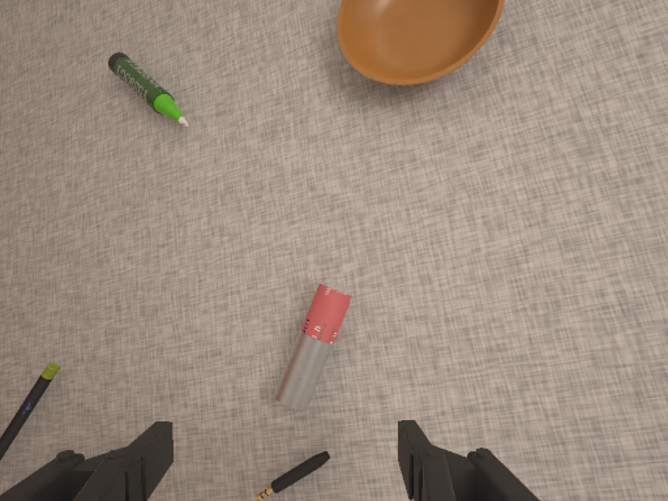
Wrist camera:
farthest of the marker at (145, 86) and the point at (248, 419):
The marker at (145, 86)
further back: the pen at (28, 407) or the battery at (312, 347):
The pen
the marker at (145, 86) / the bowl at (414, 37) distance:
201 mm
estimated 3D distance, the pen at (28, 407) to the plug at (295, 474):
219 mm
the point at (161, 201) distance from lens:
314 mm
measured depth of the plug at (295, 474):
237 mm
